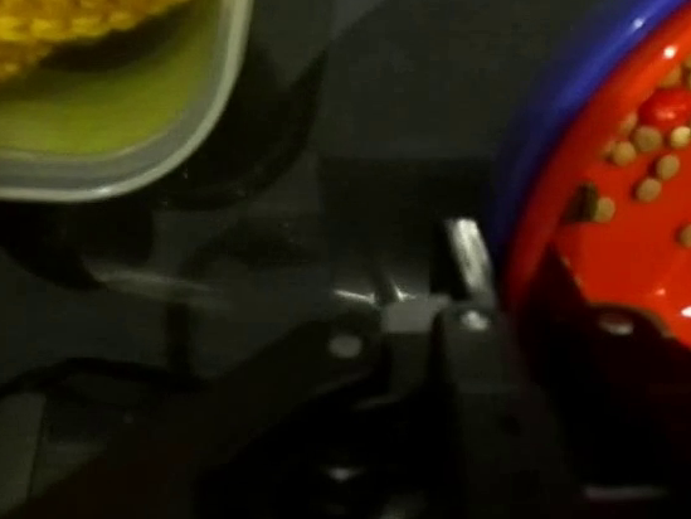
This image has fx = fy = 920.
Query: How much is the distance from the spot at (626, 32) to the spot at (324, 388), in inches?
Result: 2.7
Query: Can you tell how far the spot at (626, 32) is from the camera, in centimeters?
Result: 13.4
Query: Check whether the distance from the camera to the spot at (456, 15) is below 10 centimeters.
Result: no
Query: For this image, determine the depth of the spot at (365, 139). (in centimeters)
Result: 25.1
